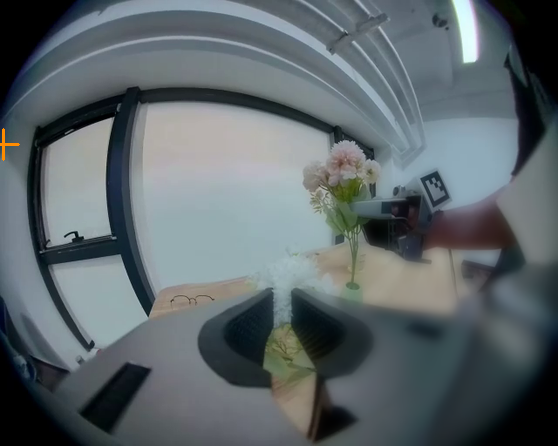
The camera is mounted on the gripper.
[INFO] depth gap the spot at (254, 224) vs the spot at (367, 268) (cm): 41.3
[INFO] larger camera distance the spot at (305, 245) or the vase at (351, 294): spot at (305, 245)
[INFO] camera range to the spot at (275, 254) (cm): 102.8
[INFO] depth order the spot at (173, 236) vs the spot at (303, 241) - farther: spot at (303, 241)
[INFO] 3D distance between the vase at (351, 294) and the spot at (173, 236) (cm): 87.8
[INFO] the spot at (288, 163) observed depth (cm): 96.8
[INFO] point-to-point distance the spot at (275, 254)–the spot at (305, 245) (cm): 31.0
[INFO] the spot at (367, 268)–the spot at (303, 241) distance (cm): 69.0
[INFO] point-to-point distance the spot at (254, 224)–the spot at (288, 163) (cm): 54.2
